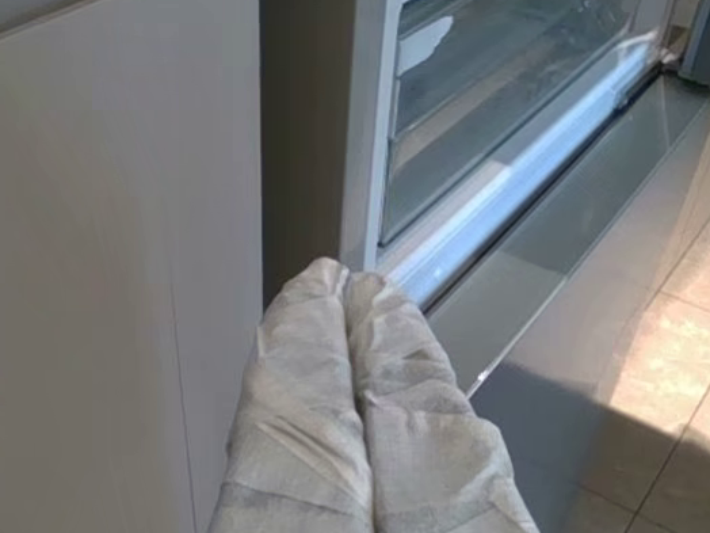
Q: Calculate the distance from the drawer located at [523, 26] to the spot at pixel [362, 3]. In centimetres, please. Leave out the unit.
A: 26.8
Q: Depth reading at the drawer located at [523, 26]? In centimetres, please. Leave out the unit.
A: 64.7
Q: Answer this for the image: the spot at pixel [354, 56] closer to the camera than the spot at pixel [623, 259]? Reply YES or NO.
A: YES
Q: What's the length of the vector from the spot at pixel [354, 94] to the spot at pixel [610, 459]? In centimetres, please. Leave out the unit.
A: 127.4
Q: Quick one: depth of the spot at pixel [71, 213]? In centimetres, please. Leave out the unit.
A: 32.8
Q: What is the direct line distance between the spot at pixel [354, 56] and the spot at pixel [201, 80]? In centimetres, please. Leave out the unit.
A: 8.5
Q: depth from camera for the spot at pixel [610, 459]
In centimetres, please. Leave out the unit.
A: 156.3
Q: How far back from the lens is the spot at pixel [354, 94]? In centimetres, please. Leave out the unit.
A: 43.6
